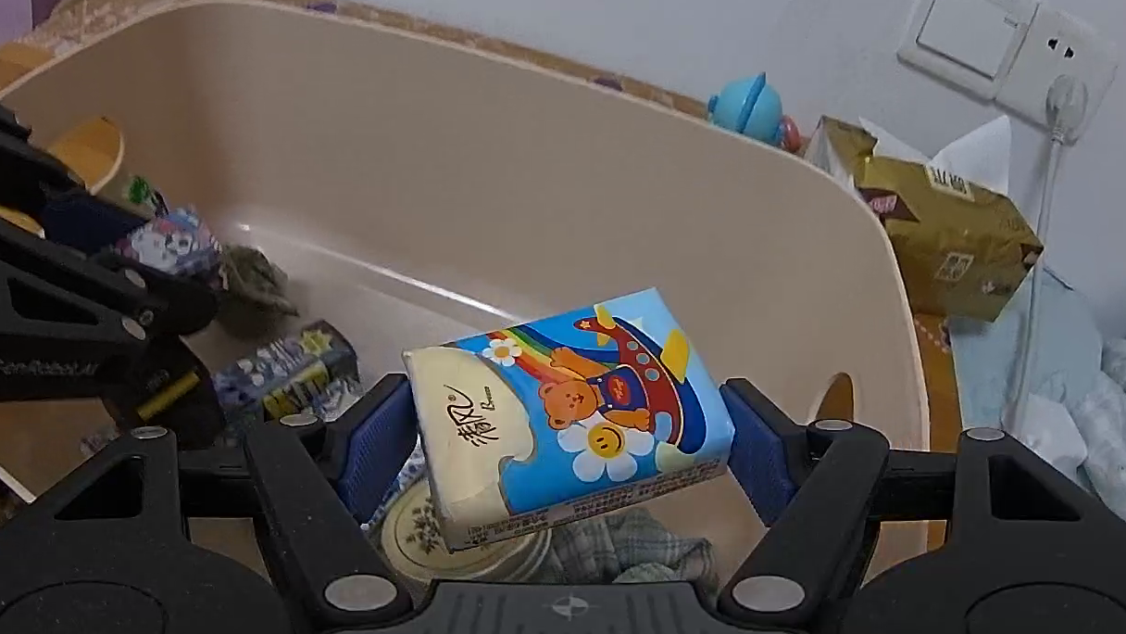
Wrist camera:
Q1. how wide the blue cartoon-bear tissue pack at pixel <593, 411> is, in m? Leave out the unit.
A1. 0.057

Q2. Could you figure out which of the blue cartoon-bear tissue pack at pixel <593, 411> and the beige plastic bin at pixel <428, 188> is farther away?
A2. beige plastic bin

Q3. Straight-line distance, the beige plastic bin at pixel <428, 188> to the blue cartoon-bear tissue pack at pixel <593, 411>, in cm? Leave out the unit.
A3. 17.8

